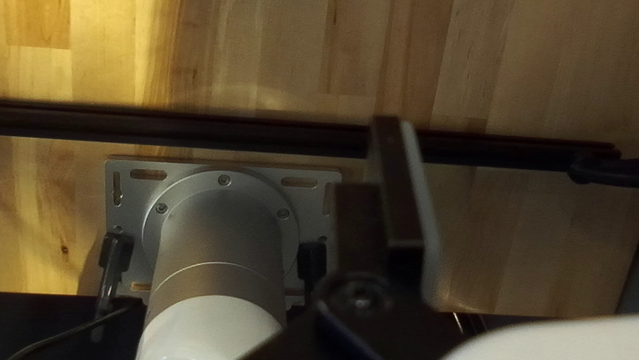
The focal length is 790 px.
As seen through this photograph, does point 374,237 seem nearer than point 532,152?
Yes

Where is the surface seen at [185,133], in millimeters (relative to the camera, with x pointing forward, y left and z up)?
(587, 101, 35)

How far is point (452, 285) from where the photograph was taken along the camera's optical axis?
0.69 metres

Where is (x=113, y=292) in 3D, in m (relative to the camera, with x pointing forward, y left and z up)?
(0.624, 0.164, -0.089)

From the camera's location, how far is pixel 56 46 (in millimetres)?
559

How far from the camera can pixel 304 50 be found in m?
0.58

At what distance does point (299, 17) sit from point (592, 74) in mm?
232

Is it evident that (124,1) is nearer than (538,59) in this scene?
Yes

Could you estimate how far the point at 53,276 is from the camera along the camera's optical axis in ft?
2.12

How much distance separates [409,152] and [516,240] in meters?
0.57

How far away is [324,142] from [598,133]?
22.3 centimetres

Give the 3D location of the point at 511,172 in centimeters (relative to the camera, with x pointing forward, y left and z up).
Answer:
(63.8, -15.4, 0.6)

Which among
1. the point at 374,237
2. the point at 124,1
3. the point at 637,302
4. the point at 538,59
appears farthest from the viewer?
the point at 637,302

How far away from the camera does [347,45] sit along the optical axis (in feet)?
1.91

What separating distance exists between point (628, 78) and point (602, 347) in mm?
588

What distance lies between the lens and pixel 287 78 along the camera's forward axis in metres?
0.59

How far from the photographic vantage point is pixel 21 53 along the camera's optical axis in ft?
1.83

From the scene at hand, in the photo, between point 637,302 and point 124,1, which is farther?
point 637,302

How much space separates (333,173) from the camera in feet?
2.03

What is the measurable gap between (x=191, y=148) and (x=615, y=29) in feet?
1.09

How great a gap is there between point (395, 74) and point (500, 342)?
0.53 meters

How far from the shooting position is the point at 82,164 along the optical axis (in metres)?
0.60

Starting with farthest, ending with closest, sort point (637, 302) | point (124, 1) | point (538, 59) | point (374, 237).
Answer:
point (637, 302) → point (538, 59) → point (124, 1) → point (374, 237)
